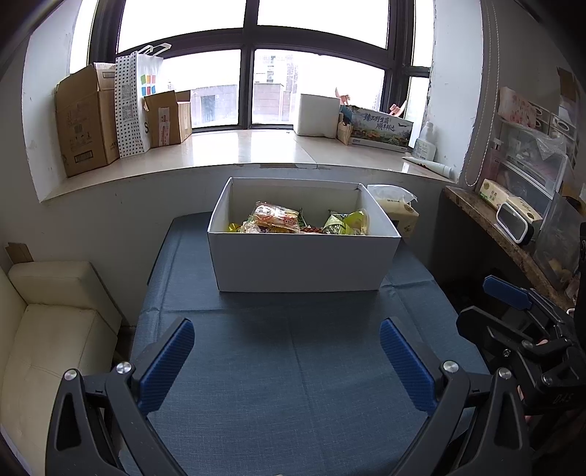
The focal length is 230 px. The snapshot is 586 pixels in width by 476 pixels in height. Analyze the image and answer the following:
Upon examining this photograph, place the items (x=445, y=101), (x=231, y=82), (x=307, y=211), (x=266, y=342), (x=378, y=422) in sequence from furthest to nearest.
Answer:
(x=231, y=82), (x=445, y=101), (x=307, y=211), (x=266, y=342), (x=378, y=422)

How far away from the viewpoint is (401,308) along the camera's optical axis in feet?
1.18

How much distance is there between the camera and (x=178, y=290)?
357 mm

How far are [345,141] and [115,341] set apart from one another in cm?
120.2

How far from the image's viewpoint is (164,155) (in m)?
0.57

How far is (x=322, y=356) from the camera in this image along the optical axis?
0.29 m

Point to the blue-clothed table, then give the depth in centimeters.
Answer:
[293, 366], 27.6 centimeters

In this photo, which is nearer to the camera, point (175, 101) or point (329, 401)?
point (329, 401)

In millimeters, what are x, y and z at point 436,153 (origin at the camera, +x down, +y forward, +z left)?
(-398, 694, -586)

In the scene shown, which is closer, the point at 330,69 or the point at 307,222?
the point at 307,222

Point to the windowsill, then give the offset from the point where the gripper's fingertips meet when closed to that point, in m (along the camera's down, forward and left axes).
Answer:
(234, 150), offset (-0.336, 0.463, 0.159)

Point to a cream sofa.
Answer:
(48, 329)

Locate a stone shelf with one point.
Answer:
(501, 239)

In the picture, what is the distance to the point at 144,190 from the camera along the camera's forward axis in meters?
0.47

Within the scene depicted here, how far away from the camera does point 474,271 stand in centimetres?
102.3

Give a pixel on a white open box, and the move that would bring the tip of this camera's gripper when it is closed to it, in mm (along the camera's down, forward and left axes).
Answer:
(303,260), offset (-25, 198, -21)

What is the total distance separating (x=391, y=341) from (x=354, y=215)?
0.32 metres

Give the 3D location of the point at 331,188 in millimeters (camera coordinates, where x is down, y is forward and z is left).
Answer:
(-143, 471, -91)

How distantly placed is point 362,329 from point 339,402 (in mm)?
124

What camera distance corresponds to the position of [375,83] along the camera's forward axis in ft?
2.78

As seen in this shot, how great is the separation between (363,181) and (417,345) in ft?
1.86

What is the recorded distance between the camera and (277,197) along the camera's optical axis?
476 millimetres
